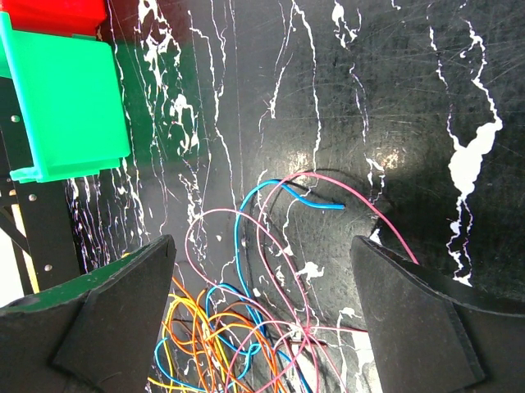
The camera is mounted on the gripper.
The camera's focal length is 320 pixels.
Which side edge, right or left, could the red plastic bin at (66, 18) reach with the shorter sideways trip?
(a) left
(b) right

a

If the image were cropped to keep only x >= width / 2, would the green bin at (64, 77) be cut out?
(a) no
(b) yes

b

